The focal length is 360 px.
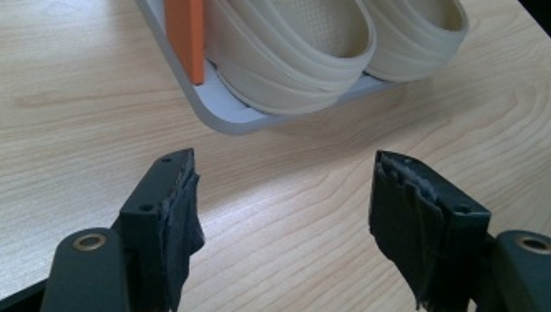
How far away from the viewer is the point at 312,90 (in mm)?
197

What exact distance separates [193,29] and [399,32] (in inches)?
5.53

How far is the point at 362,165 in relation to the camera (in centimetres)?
25.1

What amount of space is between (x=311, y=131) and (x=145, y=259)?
18.4 cm

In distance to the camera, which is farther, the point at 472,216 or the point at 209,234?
the point at 209,234

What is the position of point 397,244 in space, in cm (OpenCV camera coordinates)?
(3.1, 2.2, 9.2)

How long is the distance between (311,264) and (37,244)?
133 millimetres

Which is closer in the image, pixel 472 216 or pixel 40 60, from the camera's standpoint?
pixel 472 216

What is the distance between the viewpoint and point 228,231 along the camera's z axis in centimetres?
18.4

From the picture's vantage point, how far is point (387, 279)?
0.214m

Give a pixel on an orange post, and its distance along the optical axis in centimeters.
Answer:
[185,24], 19.0 centimeters

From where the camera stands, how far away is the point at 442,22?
0.289 m

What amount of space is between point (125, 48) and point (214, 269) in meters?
0.138

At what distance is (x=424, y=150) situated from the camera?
0.289m

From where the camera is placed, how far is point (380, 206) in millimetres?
100

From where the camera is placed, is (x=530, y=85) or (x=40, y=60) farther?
(x=530, y=85)

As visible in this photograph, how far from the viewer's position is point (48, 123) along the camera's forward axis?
0.168 meters

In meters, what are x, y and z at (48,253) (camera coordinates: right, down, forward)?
(-0.095, 0.041, 0.142)
